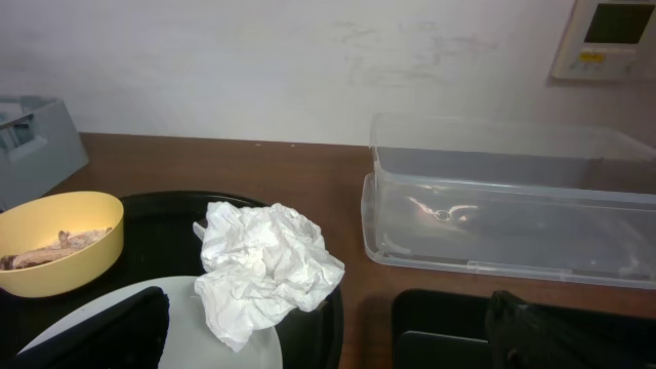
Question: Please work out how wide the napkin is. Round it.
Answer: 0.12 m

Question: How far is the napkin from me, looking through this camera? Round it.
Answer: 0.28 m

